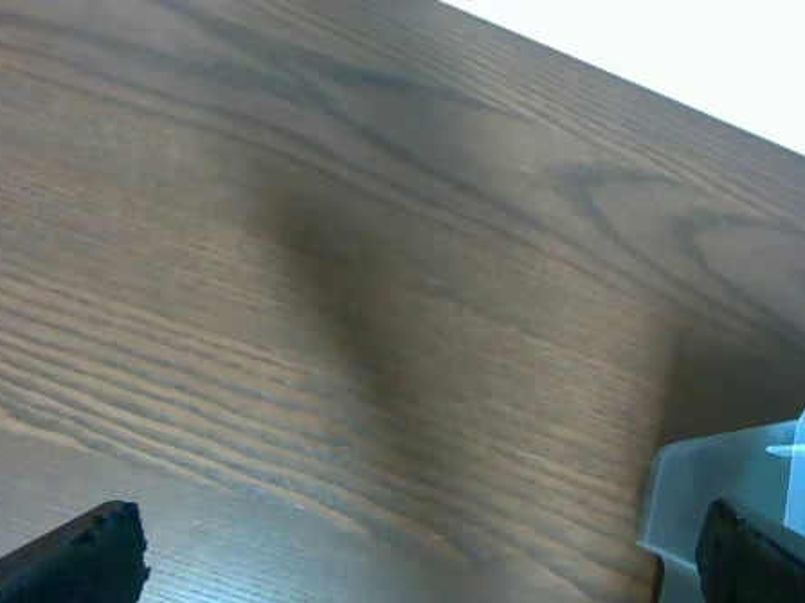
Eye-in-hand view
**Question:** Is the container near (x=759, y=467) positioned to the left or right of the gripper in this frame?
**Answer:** right

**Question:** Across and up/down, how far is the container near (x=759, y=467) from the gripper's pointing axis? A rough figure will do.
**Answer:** 16 centimetres right and 10 centimetres down

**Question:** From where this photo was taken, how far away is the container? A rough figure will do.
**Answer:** approximately 26 centimetres

